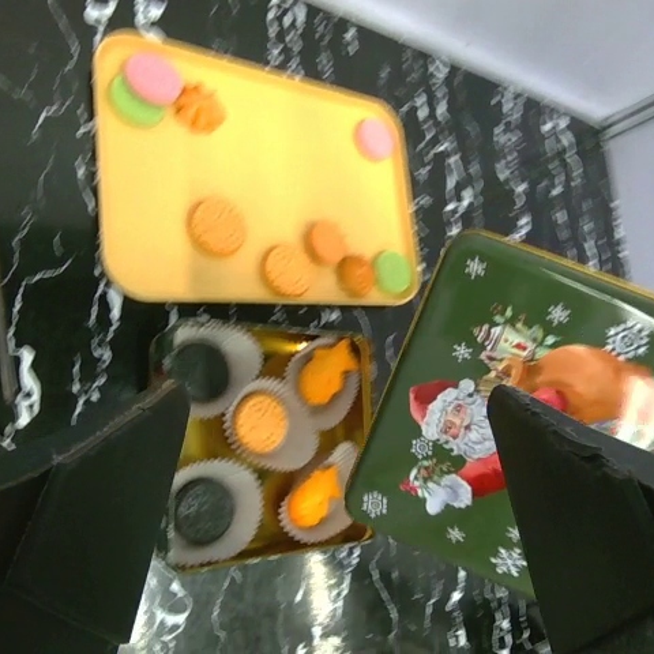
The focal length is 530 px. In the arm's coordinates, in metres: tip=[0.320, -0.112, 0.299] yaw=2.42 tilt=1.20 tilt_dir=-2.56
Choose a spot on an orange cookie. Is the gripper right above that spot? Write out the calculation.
Orange cookie: pixel (214, 225)
Going straight down, the gripper lands at: (118, 439)
Offset right in the picture ≈ 0.052 m
Offset up in the picture ≈ 0.174 m
Picture right, in the arm's axes = (cos(yaw), sin(yaw)) = (cos(2.42), sin(2.42)) = (-0.751, 0.661)
Picture up, in the arm's axes = (-sin(yaw), cos(yaw)) = (-0.661, -0.751)
Move = offset right × picture right + offset up × picture up = 0.052 × (-0.751, 0.661) + 0.174 × (-0.661, -0.751) = (-0.154, -0.096) m
New position = tip + move = (0.320, -0.112) + (-0.154, -0.096) = (0.166, -0.208) m
Length of the move = √((-0.154)² + (-0.096)²) = 0.181 m
Lined up (within 0.02 m)? 0.181 ≥ 0.02, so no
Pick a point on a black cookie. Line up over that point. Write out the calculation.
Black cookie: pixel (196, 364)
Going straight down, the gripper lands at: (118, 439)
Offset right in the picture ≈ 0.045 m
Offset up in the picture ≈ 0.056 m
Picture right, in the arm's axes = (cos(yaw), sin(yaw)) = (cos(2.42), sin(2.42)) = (-0.751, 0.661)
Picture up, in the arm's axes = (-sin(yaw), cos(yaw)) = (-0.661, -0.751)
Move = offset right × picture right + offset up × picture up = 0.045 × (-0.751, 0.661) + 0.056 × (-0.661, -0.751) = (-0.071, -0.012) m
New position = tip + move = (0.320, -0.112) + (-0.071, -0.012) = (0.249, -0.124) m
Length of the move = √((-0.071)² + (-0.012)²) = 0.072 m
Lined up before the move (within 0.02 m)? 0.072 ≥ 0.02, so no
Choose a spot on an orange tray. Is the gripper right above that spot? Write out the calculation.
Orange tray: pixel (281, 157)
Going straight down, the gripper lands at: (118, 439)
Offset right in the picture ≈ 0.113 m
Offset up in the picture ≈ 0.263 m
Picture right, in the arm's axes = (cos(yaw), sin(yaw)) = (cos(2.42), sin(2.42)) = (-0.751, 0.661)
Picture up, in the arm's axes = (-sin(yaw), cos(yaw)) = (-0.661, -0.751)
Move = offset right × picture right + offset up × picture up = 0.113 × (-0.751, 0.661) + 0.263 × (-0.661, -0.751) = (-0.259, -0.123) m
New position = tip + move = (0.320, -0.112) + (-0.259, -0.123) = (0.061, -0.235) m
Length of the move = √((-0.259)² + (-0.123)²) = 0.287 m
Lined up (within 0.02 m)? 0.287 ≥ 0.02, so no
